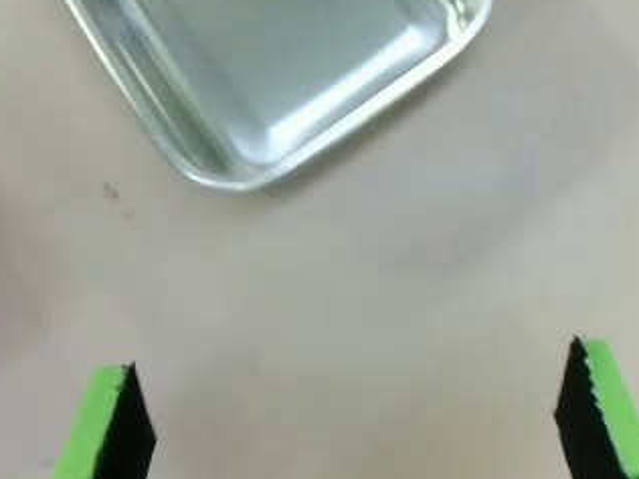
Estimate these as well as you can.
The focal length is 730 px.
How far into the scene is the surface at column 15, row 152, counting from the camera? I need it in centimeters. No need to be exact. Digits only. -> 30
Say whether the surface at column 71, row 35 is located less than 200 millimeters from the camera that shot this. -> nope
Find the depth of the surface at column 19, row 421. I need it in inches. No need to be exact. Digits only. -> 12
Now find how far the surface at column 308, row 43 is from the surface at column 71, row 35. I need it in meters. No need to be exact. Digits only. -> 0.11
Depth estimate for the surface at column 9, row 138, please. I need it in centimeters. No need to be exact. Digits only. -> 30
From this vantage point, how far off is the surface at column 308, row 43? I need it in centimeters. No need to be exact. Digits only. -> 28
